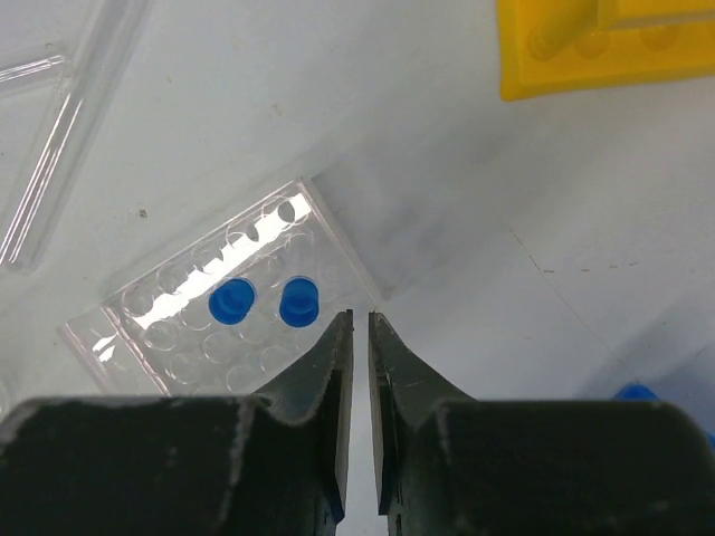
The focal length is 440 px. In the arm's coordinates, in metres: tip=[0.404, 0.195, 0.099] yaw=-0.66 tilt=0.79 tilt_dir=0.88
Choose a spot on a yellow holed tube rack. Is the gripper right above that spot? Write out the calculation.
Yellow holed tube rack: pixel (562, 45)
Where the gripper would land: (355, 287)
Offset right in the picture ≈ 0.090 m
Offset up in the picture ≈ 0.112 m
Picture right, in the arm's axes = (cos(yaw), sin(yaw)) = (cos(-0.66), sin(-0.66)) = (0.790, -0.613)
Picture up, in the arm's axes = (-sin(yaw), cos(yaw)) = (0.613, 0.790)
Move = offset right · picture right + offset up · picture up = 0.090 · (0.790, -0.613) + 0.112 · (0.613, 0.790) = (0.140, 0.033) m
Target = tip + move = (0.404, 0.195) + (0.140, 0.033) = (0.544, 0.228) m
Distance to move = √(0.140² + 0.033²) = 0.144 m
Lined up (within 0.02 m)? 0.144 ≥ 0.02, so no
